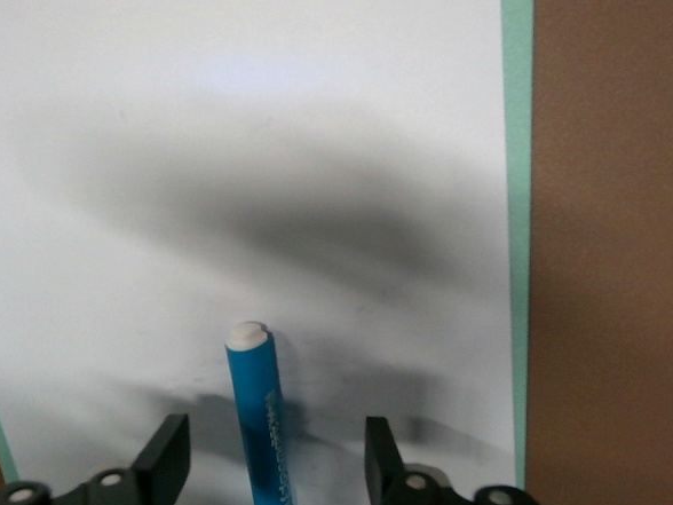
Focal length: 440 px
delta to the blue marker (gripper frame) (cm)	left by 0.7, up by 0.6 and back by 0.2
